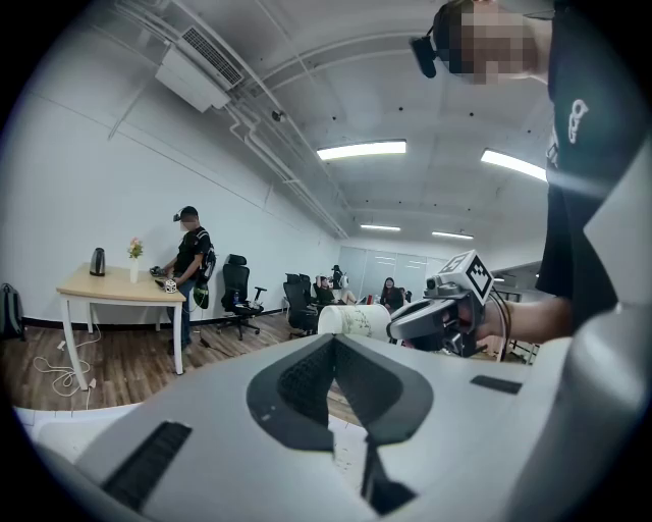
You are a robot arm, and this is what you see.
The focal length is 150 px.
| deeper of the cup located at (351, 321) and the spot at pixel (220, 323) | The spot at pixel (220, 323) |
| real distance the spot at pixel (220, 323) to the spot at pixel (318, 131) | 3.78 m |
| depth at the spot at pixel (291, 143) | 2.29 m |
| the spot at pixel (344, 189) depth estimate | 4.27 m |
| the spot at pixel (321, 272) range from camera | 5.28 m |
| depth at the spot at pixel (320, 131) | 2.33 m |
